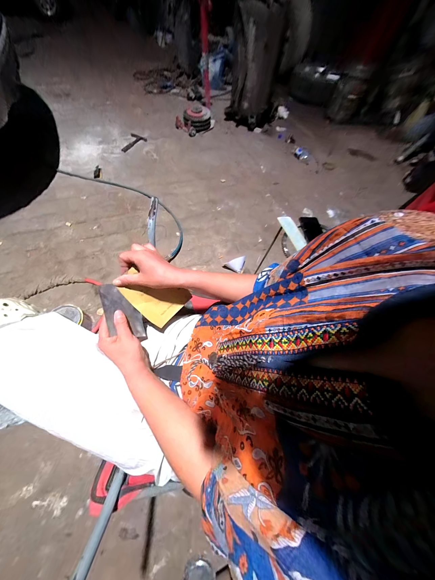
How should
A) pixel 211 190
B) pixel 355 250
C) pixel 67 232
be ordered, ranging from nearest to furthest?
pixel 355 250 → pixel 67 232 → pixel 211 190

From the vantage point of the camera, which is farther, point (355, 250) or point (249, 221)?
point (249, 221)

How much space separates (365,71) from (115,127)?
1943 millimetres

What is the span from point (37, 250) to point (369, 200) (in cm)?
214.7

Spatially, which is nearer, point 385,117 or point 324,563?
point 324,563

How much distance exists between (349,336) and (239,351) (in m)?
0.157

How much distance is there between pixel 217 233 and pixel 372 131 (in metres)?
1.819

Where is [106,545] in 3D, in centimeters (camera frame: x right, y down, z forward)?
(-33.8, 77.6, 58.6)

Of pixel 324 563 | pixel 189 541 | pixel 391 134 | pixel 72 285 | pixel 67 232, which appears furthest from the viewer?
pixel 391 134

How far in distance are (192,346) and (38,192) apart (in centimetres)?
161.6

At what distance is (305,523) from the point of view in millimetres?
158

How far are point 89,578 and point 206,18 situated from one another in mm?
3004

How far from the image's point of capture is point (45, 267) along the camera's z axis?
1024 mm

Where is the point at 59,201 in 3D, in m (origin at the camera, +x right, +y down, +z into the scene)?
(-0.997, -0.554, 1.215)

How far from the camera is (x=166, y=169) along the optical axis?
5.050 ft

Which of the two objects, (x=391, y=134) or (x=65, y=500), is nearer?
(x=65, y=500)

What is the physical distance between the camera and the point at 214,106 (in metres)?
1.782

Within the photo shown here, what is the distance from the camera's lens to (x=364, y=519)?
14.0cm

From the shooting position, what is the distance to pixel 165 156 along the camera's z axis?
153.5 cm

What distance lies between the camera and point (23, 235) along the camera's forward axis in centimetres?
108.4

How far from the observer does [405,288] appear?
17.4cm

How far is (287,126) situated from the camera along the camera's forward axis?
5.616 feet

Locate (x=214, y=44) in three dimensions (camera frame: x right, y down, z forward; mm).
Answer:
(-26, -2200, 1731)
